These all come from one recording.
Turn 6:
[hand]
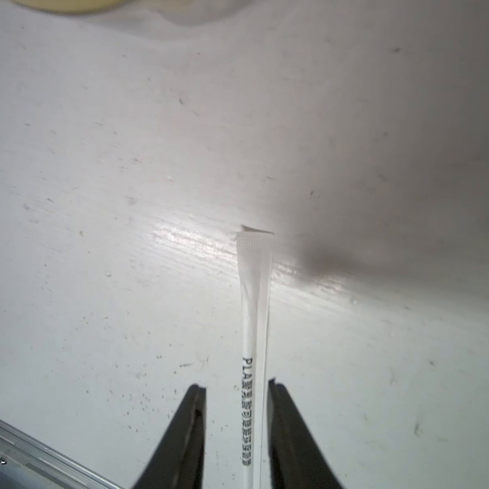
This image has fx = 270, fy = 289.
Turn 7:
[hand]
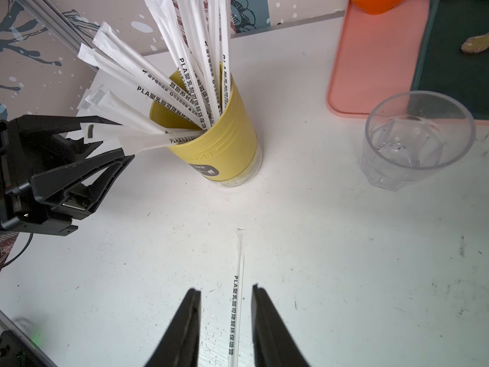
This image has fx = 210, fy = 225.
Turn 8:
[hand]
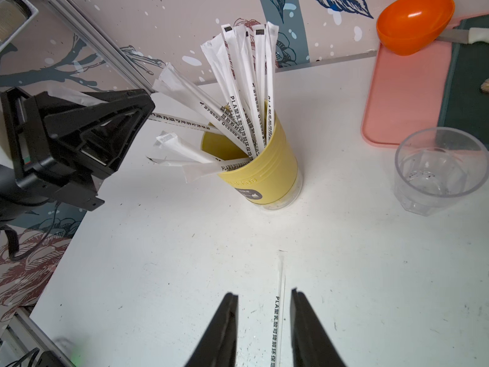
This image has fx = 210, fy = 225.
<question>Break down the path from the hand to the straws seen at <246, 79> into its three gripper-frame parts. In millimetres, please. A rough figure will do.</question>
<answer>Measured from the fingertips in the gripper frame, the straws seen at <246, 79> lie 22 millimetres left, 79 millimetres up and 227 millimetres forward.</answer>
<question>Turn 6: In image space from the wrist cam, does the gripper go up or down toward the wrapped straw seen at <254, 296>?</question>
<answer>In the camera picture, the jaws need to travel toward the wrapped straw seen at <254, 296> by going up.</answer>
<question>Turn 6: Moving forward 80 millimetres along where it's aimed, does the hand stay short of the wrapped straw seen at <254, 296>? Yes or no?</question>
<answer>No</answer>
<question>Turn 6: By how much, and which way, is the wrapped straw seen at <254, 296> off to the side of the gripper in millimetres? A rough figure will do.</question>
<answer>The arm's lateral step to align the jaws with the wrapped straw seen at <254, 296> is 9 millimetres right.</answer>
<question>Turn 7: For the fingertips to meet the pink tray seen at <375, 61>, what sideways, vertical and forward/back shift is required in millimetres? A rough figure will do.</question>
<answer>The TCP reaches the pink tray seen at <375, 61> after a tool-frame translation of 242 millimetres right, 98 millimetres up and 319 millimetres forward.</answer>
